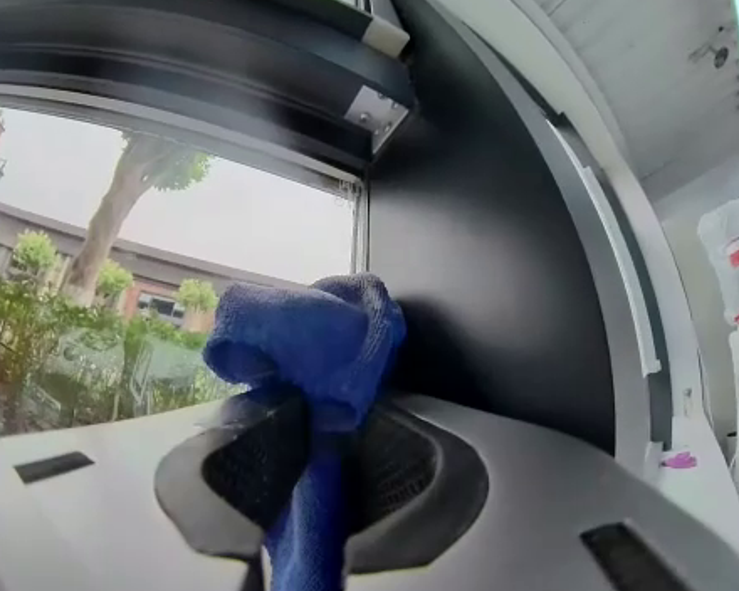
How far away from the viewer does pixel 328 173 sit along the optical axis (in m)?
0.185

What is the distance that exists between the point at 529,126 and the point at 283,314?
0.122m

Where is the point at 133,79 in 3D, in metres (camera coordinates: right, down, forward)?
(-0.154, -0.142, 0.087)

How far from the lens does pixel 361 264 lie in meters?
0.169

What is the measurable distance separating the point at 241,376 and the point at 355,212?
14.6 cm

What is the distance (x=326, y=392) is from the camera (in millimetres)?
88

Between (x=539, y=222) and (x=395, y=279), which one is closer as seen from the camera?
(x=539, y=222)

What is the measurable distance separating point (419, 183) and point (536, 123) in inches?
2.62

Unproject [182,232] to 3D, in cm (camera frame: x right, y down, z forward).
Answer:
(-12.0, -3.9, 13.2)

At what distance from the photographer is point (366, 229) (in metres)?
0.172

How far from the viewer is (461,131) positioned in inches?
4.32

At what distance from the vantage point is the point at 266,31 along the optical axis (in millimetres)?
88

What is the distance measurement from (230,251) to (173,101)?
115 millimetres

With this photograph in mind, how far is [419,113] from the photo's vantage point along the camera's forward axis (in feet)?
0.452

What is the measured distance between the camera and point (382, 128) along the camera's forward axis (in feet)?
0.549

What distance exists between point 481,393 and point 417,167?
12.0cm

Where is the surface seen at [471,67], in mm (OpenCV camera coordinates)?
(61, -121, 104)

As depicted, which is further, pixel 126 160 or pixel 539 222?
pixel 126 160

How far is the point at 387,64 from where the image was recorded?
0.451ft

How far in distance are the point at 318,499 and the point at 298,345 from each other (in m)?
0.075

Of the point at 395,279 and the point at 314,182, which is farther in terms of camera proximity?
the point at 314,182
